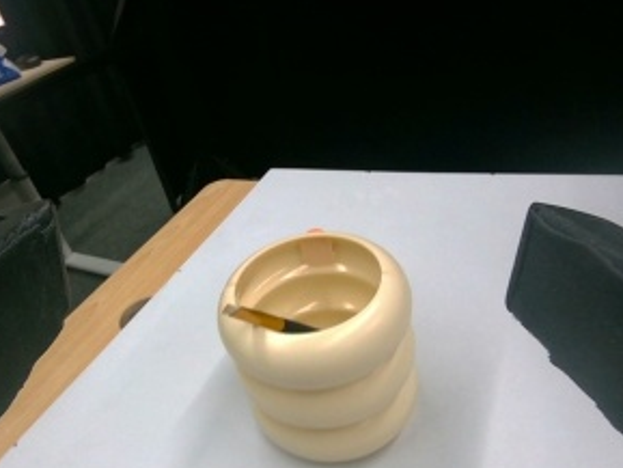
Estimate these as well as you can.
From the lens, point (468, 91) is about 1160 mm away.
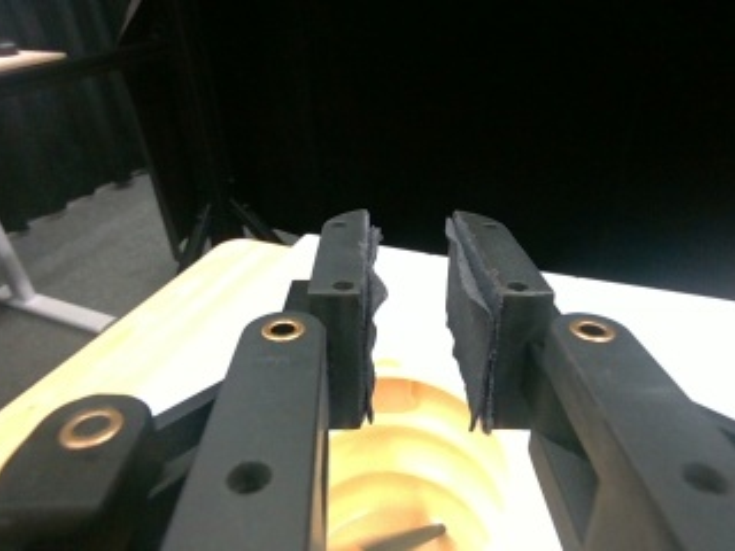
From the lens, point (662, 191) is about 999 mm away.
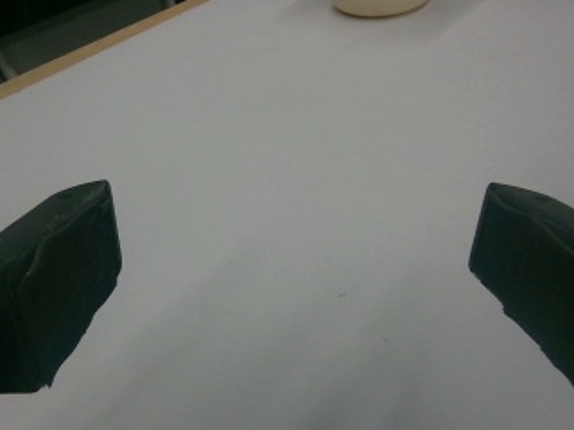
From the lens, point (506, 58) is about 303 mm away.
